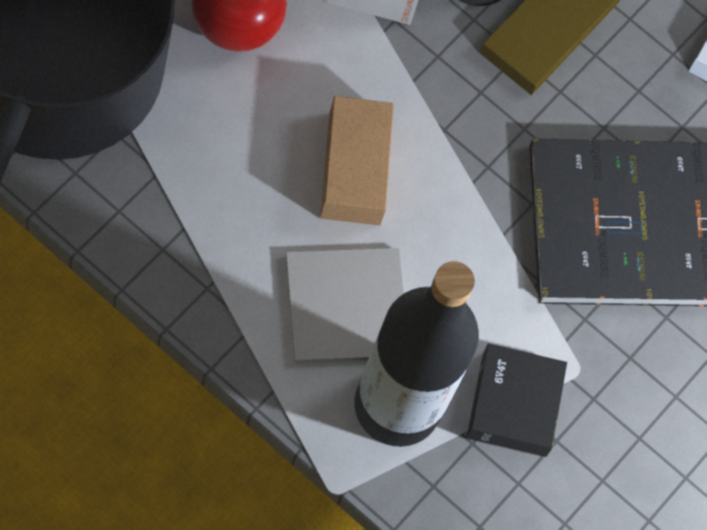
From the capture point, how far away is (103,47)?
2.137m

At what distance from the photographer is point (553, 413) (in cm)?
204.1

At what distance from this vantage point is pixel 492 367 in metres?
2.050

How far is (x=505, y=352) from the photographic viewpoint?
205.6cm

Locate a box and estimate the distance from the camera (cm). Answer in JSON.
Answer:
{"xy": [517, 400], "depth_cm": 204.2}

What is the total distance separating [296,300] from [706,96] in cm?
43.7

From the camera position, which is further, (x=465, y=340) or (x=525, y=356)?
(x=525, y=356)

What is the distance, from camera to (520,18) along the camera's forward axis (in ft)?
7.160

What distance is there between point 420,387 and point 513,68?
0.397m

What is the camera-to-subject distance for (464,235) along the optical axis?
6.952 feet

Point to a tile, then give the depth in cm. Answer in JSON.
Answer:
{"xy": [340, 301], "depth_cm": 207.3}

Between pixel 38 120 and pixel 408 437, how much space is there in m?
0.410

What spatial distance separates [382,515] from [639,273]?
0.317 meters

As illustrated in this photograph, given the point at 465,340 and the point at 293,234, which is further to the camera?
the point at 293,234

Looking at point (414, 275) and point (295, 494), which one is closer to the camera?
point (414, 275)

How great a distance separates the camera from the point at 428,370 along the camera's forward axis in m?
1.863

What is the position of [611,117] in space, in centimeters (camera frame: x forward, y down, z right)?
(218.1, -13.4, 23.4)

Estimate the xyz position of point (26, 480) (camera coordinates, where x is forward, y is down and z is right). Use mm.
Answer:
(2801, 251, -382)

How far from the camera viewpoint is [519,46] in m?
2.172
